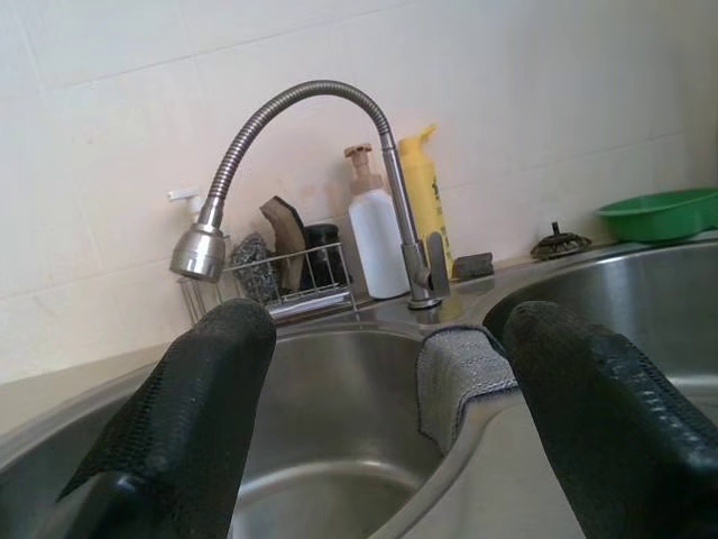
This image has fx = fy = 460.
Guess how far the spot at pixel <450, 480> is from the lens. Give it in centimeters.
20.9 centimeters.

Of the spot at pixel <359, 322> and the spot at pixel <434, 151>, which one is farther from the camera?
The spot at pixel <434, 151>.

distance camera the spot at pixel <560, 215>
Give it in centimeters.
62.3 centimeters.

